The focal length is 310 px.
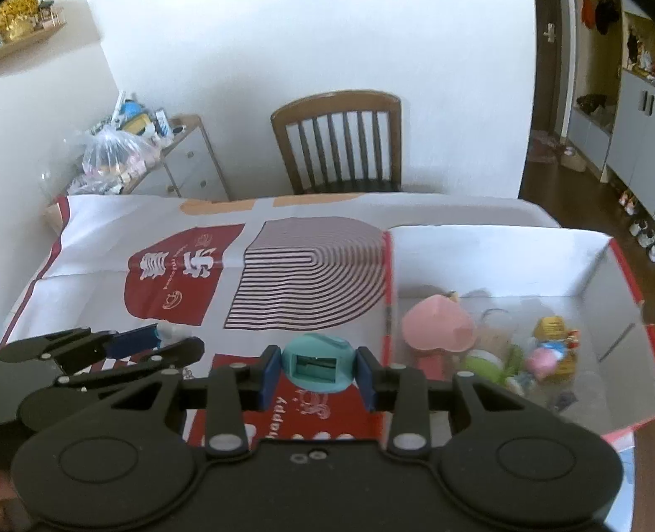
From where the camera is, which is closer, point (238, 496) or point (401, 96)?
point (238, 496)

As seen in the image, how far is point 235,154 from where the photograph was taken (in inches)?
46.90

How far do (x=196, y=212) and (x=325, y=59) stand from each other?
2.328ft

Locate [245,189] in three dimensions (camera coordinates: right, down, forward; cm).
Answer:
(-36.0, -34.1, 131.3)

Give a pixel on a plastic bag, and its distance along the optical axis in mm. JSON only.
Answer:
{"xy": [112, 158], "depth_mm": 722}

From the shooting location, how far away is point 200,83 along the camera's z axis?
96.6 cm

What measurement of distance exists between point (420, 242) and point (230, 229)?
348 millimetres

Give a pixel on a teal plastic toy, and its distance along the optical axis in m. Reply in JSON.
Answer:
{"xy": [318, 362], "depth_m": 0.127}

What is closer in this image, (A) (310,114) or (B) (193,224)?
(B) (193,224)

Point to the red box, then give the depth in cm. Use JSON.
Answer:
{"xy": [493, 262], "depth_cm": 30.8}

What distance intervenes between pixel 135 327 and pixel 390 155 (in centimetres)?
100.1

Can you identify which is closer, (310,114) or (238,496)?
(238,496)

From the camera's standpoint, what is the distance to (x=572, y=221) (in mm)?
1440

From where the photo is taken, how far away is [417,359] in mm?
288

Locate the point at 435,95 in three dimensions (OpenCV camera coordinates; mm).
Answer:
(379, -599, 926)

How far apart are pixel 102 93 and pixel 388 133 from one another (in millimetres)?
1153

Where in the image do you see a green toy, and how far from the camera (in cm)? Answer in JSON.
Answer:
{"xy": [487, 362], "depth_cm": 24.9}

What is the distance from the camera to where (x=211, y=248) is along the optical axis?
1.551 feet

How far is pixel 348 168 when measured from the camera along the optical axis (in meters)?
1.174

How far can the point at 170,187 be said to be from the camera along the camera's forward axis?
0.923 meters

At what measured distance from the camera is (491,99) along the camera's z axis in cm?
88.7
